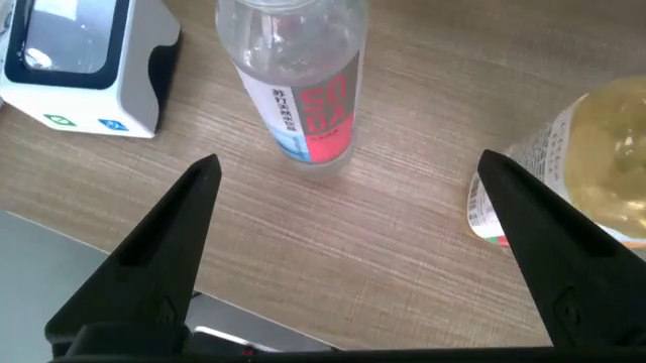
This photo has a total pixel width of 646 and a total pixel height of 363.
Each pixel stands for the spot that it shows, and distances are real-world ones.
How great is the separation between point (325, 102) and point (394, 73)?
16.1 centimetres

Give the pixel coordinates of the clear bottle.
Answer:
(302, 82)

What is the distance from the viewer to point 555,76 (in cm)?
27.2

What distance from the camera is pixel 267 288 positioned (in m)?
0.249

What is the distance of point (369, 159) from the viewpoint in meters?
0.266

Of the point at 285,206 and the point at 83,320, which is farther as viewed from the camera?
the point at 285,206

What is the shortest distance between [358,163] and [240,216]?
0.103m

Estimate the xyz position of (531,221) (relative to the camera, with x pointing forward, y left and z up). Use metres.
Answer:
(0.091, -0.059, -0.012)

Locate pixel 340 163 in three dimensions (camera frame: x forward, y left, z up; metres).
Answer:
(0.250, -0.015, 0.011)

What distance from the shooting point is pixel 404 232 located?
9.89 inches

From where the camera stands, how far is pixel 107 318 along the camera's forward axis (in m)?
0.063

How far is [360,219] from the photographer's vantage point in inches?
10.08

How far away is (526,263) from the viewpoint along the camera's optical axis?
9.4 centimetres

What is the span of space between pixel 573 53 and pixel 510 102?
7.1 centimetres

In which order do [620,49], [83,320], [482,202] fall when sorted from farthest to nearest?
[620,49], [482,202], [83,320]

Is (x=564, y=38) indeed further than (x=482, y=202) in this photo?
Yes

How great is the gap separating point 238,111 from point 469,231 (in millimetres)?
211

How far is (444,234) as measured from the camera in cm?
24.9
